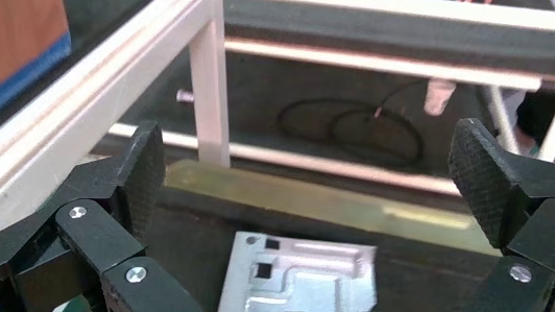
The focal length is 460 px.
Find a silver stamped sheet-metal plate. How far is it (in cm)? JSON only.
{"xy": [290, 274], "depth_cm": 36.7}
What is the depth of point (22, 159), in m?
0.215
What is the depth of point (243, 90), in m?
1.356
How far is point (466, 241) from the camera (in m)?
0.405
